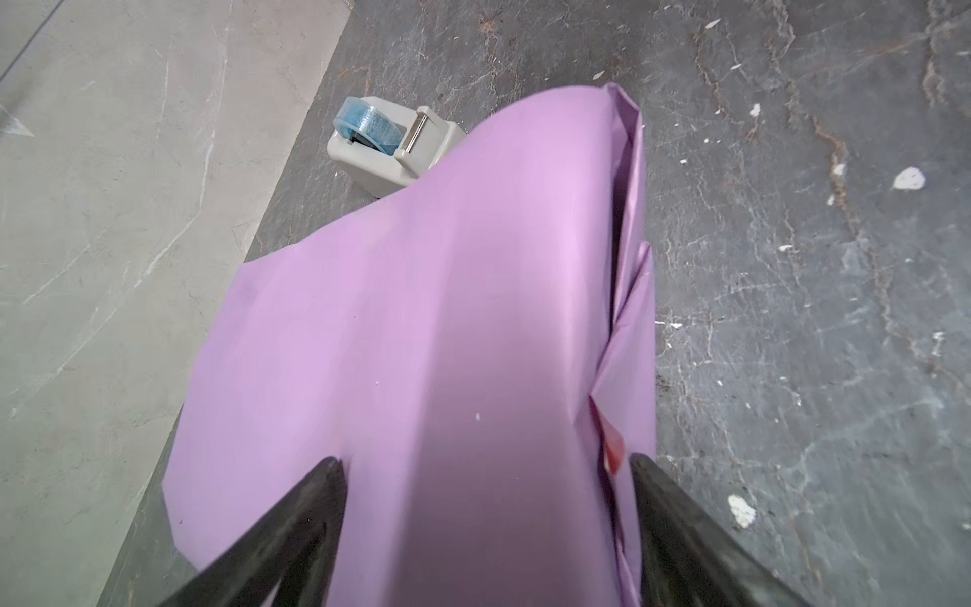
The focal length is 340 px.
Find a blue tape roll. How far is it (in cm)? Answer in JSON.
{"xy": [362, 125], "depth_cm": 23.4}
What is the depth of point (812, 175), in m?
0.125
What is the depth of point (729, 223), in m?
0.135
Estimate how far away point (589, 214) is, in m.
0.075
